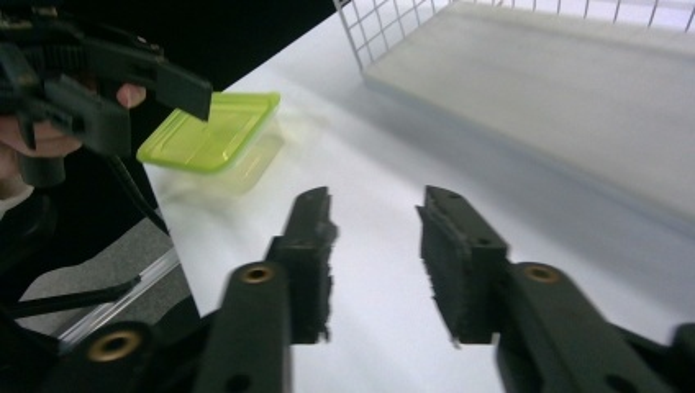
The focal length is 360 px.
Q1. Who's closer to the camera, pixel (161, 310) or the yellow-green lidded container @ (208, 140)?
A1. the yellow-green lidded container @ (208, 140)

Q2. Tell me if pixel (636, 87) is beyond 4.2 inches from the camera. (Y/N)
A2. Y

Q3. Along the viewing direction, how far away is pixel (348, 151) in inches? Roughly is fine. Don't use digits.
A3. fourteen inches

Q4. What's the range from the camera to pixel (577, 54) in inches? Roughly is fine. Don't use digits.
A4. twelve inches

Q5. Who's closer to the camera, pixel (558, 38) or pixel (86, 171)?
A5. pixel (558, 38)

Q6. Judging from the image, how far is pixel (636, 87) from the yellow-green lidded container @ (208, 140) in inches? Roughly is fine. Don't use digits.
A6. fourteen inches

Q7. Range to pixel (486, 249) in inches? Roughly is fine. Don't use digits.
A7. three inches

